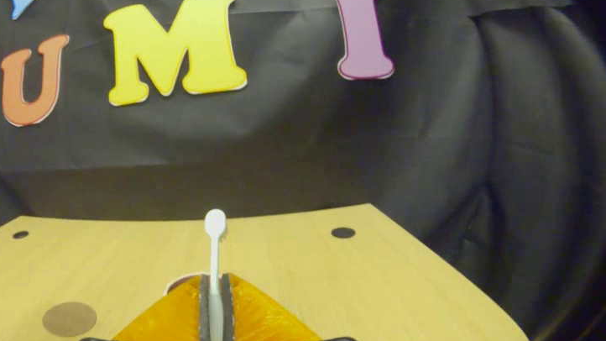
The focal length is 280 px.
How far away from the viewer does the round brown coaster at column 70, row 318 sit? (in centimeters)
The camera sees the round brown coaster at column 70, row 318 at a depth of 22.6 centimeters.
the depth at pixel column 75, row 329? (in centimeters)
Along the camera's viewing axis, pixel column 75, row 329 is 21.0 centimeters out.
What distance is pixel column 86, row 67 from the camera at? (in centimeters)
The depth of pixel column 86, row 67 is 48.2 centimeters.
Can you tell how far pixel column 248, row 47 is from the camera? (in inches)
The range from the camera to pixel column 248, row 47 is 21.9 inches.
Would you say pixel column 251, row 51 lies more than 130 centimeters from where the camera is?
No
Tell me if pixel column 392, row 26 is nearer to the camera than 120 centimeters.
Yes
